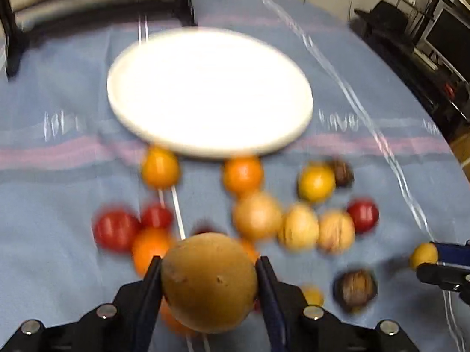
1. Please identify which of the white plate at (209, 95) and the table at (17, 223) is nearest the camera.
The table
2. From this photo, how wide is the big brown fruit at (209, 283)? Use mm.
~40 millimetres
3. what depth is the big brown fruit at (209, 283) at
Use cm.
~9.8 centimetres
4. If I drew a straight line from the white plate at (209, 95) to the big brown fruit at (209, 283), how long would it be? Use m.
~0.273 metres
